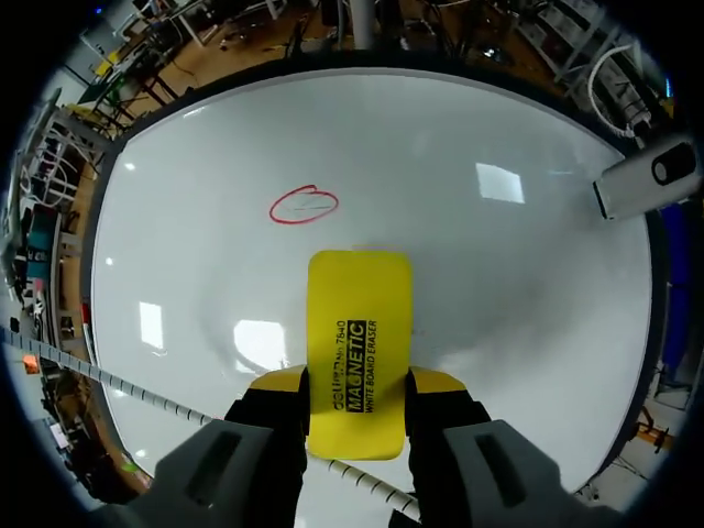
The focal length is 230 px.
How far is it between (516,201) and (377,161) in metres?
0.116

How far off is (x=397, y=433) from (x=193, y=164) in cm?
27.2

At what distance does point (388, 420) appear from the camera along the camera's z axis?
8.7 cm

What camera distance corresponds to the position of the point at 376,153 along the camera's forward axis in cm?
15.9

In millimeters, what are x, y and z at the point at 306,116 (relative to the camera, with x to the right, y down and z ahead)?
(-45, -133, 167)

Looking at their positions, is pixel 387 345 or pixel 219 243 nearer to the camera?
pixel 387 345

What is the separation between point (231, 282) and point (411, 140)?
0.177 meters

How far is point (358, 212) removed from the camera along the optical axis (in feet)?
0.511

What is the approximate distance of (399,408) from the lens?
0.088 m

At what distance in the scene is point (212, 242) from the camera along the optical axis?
16.2 centimetres

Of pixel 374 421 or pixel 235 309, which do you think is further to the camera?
pixel 235 309

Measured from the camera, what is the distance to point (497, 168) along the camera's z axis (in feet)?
0.498

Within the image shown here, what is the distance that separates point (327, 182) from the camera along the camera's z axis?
15.9 centimetres

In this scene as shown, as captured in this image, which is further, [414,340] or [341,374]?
[414,340]

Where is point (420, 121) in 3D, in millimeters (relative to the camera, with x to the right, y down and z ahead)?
(52, -122, 159)

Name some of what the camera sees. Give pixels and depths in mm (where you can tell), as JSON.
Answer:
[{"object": "red ring", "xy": [303, 204]}, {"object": "eraser", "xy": [358, 353], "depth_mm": 91}]

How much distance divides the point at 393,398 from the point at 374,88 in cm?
23.5

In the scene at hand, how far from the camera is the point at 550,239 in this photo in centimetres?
14.4
